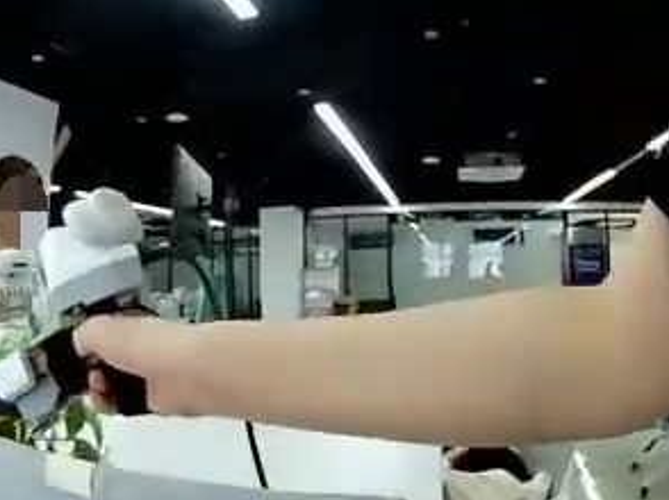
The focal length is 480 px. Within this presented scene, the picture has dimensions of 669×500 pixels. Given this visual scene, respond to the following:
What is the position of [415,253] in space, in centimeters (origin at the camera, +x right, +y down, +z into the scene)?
(81.8, 3.2, 486.4)

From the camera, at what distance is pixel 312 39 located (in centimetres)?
307.1

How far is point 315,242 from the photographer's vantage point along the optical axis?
202.34 inches

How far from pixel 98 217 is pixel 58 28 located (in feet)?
10.428

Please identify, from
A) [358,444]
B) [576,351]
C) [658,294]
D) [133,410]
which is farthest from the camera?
[358,444]

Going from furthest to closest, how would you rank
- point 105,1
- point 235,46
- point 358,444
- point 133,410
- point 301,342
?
1. point 235,46
2. point 105,1
3. point 358,444
4. point 133,410
5. point 301,342

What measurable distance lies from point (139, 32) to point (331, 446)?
2929mm

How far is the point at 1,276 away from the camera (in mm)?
1218

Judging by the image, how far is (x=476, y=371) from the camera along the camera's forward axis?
0.685 feet

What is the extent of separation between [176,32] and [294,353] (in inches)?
126.19

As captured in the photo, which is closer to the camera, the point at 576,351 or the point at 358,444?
the point at 576,351

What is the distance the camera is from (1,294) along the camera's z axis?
1.216 meters

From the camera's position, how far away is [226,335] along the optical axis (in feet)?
0.832

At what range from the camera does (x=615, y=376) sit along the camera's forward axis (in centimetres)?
18.4

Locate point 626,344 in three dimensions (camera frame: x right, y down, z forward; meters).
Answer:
(0.129, 0.041, 0.182)

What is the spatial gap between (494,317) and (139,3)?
3.053 m

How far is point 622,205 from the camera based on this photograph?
4.462 metres

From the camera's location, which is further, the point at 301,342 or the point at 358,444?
the point at 358,444

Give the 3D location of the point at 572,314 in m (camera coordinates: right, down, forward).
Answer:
(0.110, 0.029, 0.203)

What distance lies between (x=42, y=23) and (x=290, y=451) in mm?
3026

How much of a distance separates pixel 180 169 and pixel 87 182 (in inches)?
118.11

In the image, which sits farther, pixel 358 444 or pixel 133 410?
pixel 358 444

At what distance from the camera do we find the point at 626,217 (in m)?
4.432
